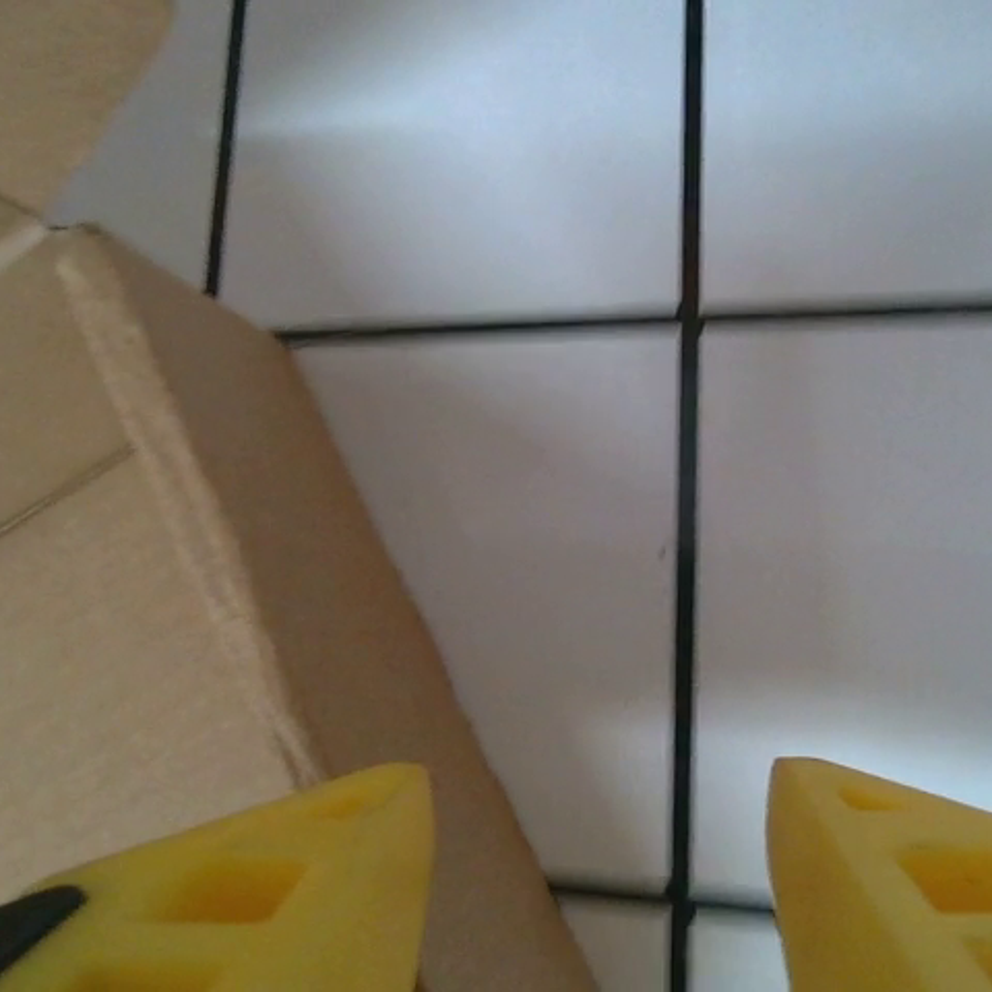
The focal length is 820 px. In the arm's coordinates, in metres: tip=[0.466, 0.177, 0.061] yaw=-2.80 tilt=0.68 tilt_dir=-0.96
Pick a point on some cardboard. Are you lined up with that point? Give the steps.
Cardboard: pixel (176, 635)
Going straight down, the gripper lands at: (657, 758)
Offset right in the image ≈ -0.095 m
Offset up in the image ≈ 0.022 m
Image right, in the arm's axes = (cos(yaw), sin(yaw)) = (cos(-2.80), sin(-2.80)) = (-0.942, -0.335)
Image up, in the arm's axes = (-sin(yaw), cos(yaw)) = (0.335, -0.942)
Move = offset right × image right + offset up × image up = -0.095 × (-0.942, -0.335) + 0.022 × (0.335, -0.942) = (0.097, 0.011) m
Target = tip + move = (0.466, 0.177) + (0.097, 0.011) = (0.563, 0.188) m
Distance to move = √(0.097² + 0.011²) = 0.098 m
Lined up (within 0.02 m)? 0.098 ≥ 0.02, so no
